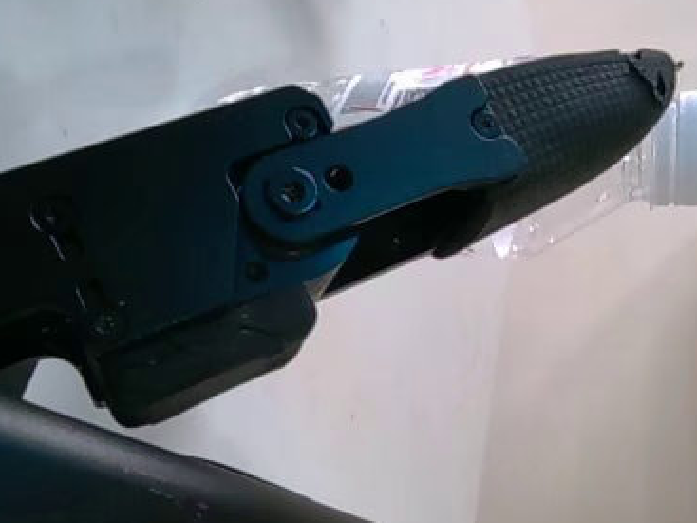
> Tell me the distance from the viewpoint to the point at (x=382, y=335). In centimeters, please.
42.5
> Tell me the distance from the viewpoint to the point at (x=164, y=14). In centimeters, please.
23.9
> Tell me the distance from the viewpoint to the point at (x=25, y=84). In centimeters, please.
18.6
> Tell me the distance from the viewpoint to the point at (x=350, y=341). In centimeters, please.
37.9
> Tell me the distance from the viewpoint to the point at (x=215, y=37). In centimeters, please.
26.3
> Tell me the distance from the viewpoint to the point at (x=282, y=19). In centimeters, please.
30.9
